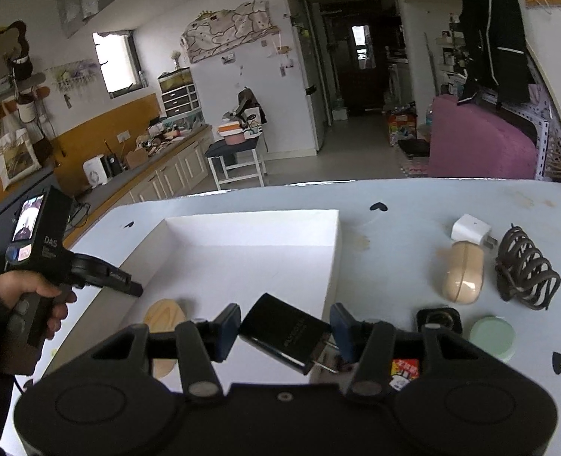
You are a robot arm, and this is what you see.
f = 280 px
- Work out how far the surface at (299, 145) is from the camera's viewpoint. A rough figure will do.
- 2.8 m.
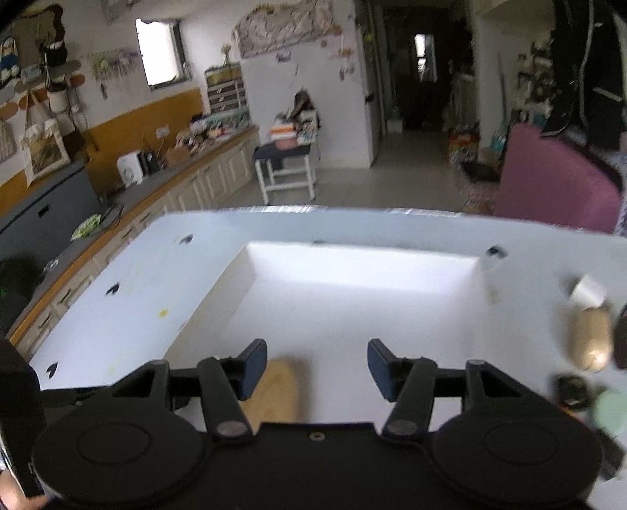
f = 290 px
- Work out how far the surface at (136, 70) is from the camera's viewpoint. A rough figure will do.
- 1.6 m.
